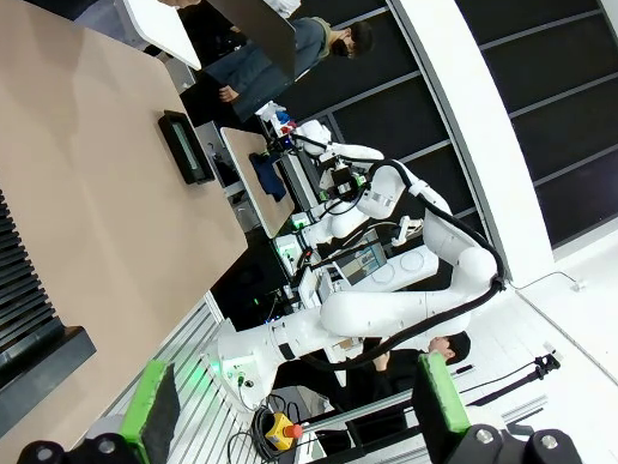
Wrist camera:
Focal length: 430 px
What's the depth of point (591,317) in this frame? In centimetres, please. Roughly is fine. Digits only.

347

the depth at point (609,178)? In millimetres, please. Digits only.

4641

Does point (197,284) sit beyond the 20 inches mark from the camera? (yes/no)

Yes.

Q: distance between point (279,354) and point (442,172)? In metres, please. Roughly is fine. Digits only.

4.31

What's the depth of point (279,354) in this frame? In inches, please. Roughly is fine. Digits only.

41

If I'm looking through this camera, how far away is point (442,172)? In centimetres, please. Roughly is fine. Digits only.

491

